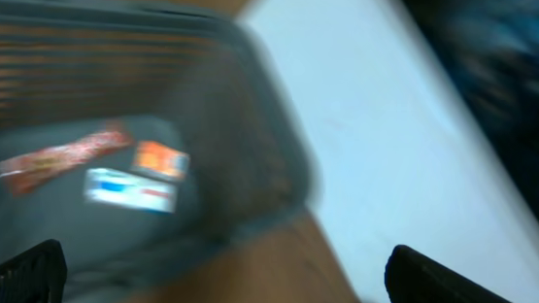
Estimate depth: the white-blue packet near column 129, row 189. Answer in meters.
Around 0.52 m.
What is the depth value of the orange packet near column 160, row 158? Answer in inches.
About 23 in from the camera.
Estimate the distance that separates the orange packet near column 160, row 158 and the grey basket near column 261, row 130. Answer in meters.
It's about 0.22 m.
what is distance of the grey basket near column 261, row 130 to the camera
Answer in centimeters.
Estimated at 46 cm.
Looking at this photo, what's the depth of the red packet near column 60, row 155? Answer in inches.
Somewhere near 19 in.
